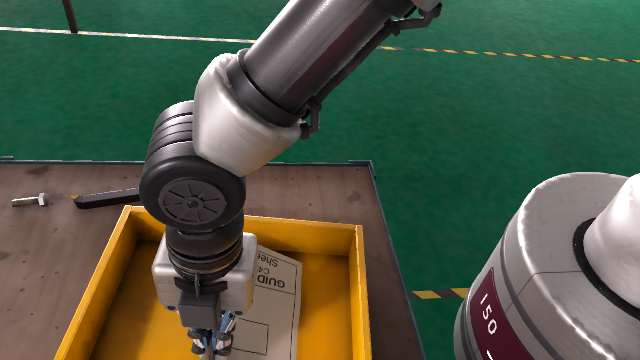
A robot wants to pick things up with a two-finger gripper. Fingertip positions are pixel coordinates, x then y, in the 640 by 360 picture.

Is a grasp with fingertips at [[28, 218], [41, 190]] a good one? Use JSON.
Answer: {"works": true}

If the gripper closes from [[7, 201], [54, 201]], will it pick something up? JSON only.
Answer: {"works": true}

